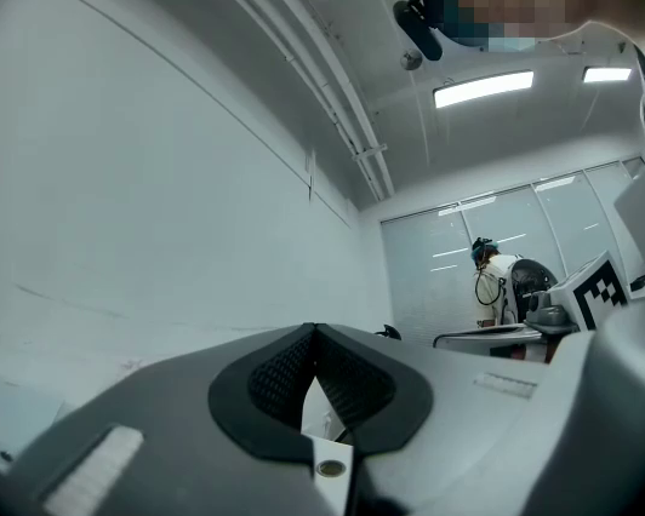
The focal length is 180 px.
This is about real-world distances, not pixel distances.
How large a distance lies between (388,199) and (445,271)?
122.8 cm

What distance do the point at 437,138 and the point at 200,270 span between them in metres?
3.342

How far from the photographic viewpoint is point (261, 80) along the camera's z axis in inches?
40.42

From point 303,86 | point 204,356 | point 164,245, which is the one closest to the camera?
point 204,356

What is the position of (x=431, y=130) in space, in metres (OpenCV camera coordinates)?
(1.633, -1.834, 2.119)

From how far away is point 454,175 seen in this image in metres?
2.051

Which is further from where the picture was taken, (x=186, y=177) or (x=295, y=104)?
(x=295, y=104)

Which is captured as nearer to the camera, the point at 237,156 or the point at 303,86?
the point at 237,156

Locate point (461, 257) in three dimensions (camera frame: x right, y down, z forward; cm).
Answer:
(162.3, 2.1, 188.9)

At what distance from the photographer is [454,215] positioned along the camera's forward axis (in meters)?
2.004

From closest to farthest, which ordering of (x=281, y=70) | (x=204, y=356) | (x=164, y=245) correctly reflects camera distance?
(x=204, y=356), (x=164, y=245), (x=281, y=70)

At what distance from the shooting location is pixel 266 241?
905 mm

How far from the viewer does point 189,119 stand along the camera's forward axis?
54.3 centimetres

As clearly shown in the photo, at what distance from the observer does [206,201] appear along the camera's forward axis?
0.626 metres

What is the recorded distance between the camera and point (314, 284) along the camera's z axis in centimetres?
125.1

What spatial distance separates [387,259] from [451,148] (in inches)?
75.81

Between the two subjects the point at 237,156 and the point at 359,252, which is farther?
the point at 359,252

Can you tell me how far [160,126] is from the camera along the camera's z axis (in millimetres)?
436

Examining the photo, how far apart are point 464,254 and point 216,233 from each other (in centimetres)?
241.5

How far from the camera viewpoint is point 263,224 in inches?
35.50

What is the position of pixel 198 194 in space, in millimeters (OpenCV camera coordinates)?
(-481, -241, 593)

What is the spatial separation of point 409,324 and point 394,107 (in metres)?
2.767

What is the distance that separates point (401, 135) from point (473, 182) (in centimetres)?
124.6
